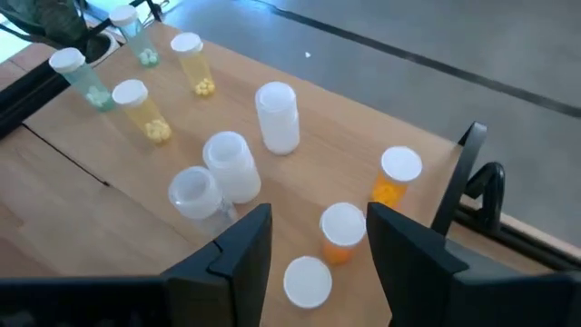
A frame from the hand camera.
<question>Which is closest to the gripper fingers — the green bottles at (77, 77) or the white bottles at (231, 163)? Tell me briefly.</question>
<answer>the white bottles</answer>
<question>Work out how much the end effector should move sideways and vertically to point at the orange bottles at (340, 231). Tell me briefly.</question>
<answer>I'd say 16 millimetres to the right and 42 millimetres down.</answer>
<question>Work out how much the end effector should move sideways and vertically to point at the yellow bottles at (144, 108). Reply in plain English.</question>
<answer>138 millimetres to the left and 13 millimetres up to line up with the yellow bottles at (144, 108).</answer>
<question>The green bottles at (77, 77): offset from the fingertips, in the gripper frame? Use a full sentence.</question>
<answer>It's 216 millimetres to the left, 35 millimetres up and 188 millimetres forward in the gripper's frame.</answer>
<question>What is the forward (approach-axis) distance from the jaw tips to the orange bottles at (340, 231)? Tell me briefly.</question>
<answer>52 millimetres forward.</answer>
